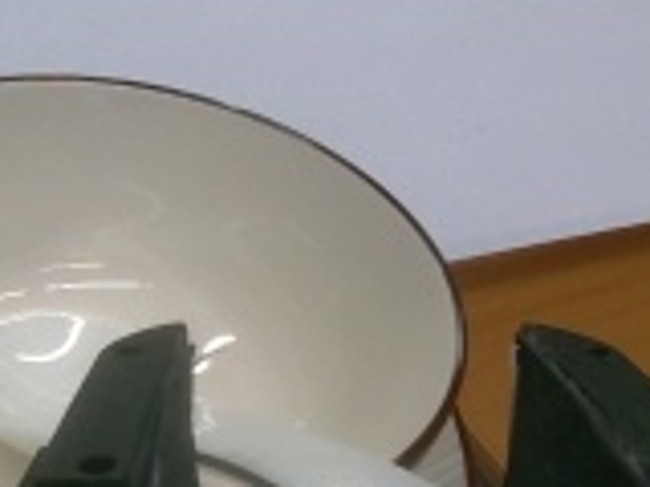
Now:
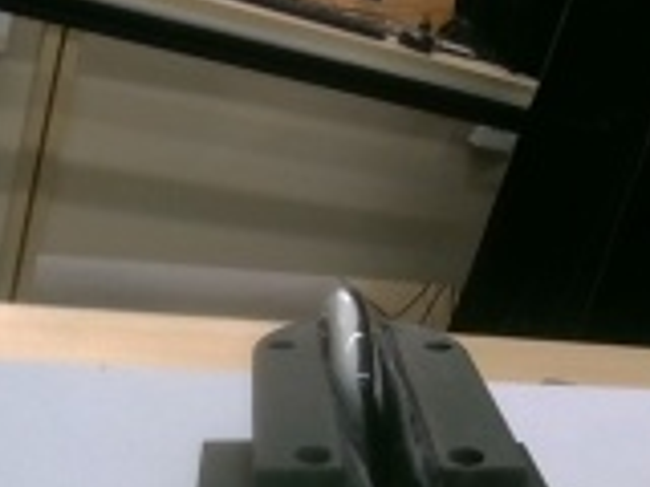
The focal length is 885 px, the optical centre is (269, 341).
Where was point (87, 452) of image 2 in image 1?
[15, 57]
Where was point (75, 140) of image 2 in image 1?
out of view
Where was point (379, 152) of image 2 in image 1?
out of view
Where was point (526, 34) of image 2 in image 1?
out of view
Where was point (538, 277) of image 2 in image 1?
out of view
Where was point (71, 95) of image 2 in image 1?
out of view
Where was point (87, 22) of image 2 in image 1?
out of view
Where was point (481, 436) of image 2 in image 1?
on the gripper
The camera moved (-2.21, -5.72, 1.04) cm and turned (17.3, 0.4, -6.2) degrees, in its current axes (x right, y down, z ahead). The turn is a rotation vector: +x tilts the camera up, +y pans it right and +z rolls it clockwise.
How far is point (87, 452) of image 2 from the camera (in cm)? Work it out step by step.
In image 1: (15, 57)
Lens distortion: small
With the camera's turn undone = (15, 57) rotated by (-17.3, -0.4, 6.2) degrees = (38, 308)
Parallax in y = 308 - 452 = -144 px
Pixels from centre = 308 - 341 = -33 px
Depth = (focal length * move down - pixels from centre * move ahead) / parallax = (885 * (-5.72) - (-33) * 1.04) / (-144) = (-5062.2 - (-34.32)) / (-144) = -5027.88 / (-144) = 34.9 cm
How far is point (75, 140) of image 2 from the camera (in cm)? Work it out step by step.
In image 1: out of view, so can't triangulate
Depth: about 147.1 cm
